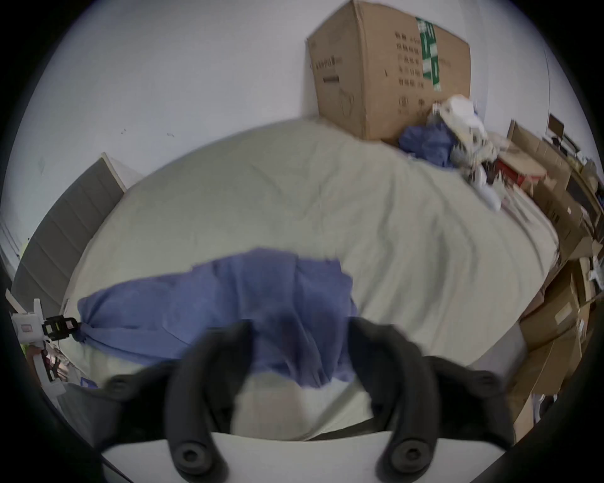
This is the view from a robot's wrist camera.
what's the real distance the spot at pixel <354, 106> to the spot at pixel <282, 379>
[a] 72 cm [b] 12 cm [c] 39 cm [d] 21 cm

[a] 72 cm

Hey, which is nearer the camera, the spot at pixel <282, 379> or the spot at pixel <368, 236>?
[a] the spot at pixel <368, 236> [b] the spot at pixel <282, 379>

[b] the spot at pixel <282, 379>

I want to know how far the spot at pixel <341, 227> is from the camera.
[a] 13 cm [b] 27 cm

[b] 27 cm

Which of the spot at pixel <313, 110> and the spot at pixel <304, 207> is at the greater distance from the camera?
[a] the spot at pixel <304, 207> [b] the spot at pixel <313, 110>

[b] the spot at pixel <313, 110>

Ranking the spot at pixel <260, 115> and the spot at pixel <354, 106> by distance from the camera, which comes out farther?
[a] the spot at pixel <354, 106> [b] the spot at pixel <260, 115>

[b] the spot at pixel <260, 115>

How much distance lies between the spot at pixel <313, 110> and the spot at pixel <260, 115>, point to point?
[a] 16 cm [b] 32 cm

[b] 32 cm

